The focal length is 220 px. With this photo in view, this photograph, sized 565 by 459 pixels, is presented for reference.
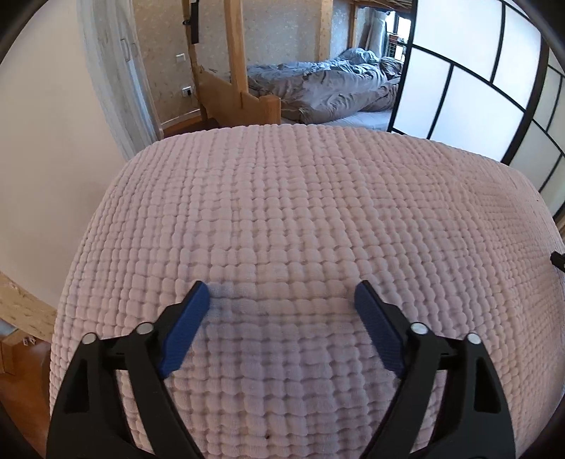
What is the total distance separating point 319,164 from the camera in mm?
176

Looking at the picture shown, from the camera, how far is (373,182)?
0.536 ft

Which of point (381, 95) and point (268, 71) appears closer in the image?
point (381, 95)

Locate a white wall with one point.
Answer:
[45,141]

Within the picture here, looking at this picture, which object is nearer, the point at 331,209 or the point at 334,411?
the point at 334,411

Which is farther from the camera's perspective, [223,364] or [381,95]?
[381,95]

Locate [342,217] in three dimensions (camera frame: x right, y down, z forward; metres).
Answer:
(0.043, -0.009, 0.144)

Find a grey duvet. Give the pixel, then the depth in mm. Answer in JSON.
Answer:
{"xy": [328, 85], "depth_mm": 1179}

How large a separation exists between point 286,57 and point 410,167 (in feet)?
8.86

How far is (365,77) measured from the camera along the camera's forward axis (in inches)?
57.61

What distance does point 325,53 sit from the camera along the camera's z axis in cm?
203.0

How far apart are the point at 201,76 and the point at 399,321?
6.585 feet

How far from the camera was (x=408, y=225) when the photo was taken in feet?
0.45

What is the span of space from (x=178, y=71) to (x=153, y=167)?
2228mm

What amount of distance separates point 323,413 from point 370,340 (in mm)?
46

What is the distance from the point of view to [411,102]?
2.802 feet

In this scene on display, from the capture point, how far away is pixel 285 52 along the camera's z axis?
6.320 feet

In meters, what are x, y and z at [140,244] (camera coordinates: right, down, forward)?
(-0.101, 0.010, 0.134)

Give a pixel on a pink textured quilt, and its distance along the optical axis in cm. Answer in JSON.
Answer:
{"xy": [300, 212], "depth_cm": 14.6}

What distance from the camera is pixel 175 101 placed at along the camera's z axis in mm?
1803
